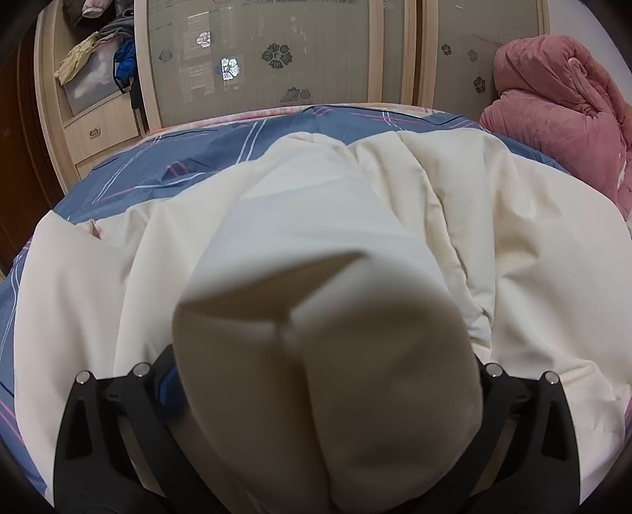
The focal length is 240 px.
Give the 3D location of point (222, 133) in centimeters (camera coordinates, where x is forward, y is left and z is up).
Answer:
(39.9, 18.1, 22.4)

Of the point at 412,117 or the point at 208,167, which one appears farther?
the point at 412,117

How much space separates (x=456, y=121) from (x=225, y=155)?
2.127ft

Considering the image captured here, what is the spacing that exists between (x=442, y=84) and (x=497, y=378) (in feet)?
3.33

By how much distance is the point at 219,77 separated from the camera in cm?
57.8

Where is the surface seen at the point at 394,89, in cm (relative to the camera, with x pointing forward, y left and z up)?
(71.3, -28.1, 59.4)

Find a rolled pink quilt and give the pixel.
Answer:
[561, 102]

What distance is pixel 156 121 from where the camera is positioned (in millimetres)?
606

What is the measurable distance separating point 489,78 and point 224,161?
1.12 m

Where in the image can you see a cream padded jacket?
(395, 221)

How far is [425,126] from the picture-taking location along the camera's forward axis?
50.4 centimetres

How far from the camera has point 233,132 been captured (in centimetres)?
38.4

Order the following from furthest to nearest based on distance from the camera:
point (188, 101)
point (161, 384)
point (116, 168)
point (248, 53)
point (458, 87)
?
point (458, 87) > point (188, 101) > point (248, 53) > point (116, 168) > point (161, 384)

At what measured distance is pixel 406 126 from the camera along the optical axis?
48.7 centimetres

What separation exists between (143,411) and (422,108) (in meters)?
0.95

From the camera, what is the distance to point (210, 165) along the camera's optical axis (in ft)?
0.91

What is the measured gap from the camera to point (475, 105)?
28.97 inches

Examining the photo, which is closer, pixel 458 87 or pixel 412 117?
pixel 412 117

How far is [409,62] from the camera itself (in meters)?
0.64
